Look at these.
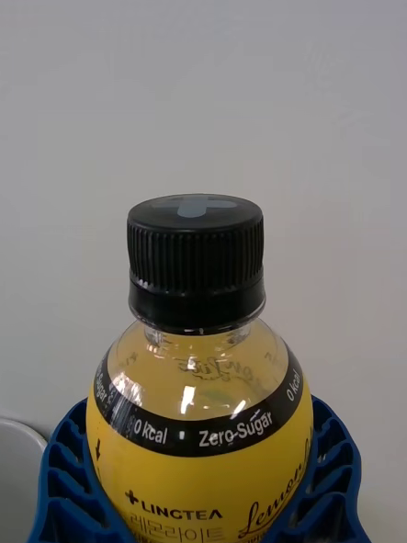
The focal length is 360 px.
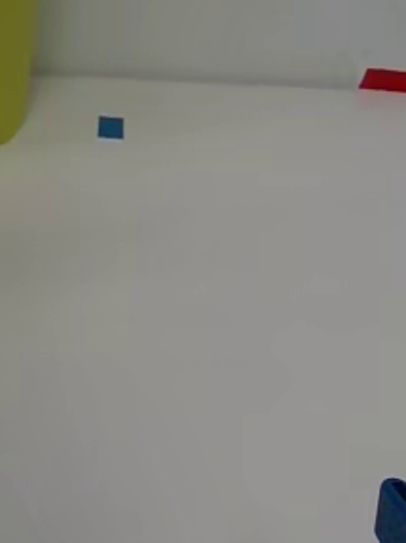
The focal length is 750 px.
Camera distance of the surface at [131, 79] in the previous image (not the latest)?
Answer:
195 mm
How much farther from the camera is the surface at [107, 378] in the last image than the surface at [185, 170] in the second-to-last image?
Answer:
125 mm
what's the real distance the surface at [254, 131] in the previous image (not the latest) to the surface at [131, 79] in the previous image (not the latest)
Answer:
73 mm
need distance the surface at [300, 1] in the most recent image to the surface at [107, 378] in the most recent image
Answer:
420 mm
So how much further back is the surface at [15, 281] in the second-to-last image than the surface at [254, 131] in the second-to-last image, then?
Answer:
68 mm
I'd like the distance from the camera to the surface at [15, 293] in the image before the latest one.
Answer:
262 mm
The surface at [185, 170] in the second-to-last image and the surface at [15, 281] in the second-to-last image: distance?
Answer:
152 mm
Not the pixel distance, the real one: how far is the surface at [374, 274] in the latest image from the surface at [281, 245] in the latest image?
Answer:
54 mm
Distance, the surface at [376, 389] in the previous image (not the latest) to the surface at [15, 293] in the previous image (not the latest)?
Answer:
253 mm
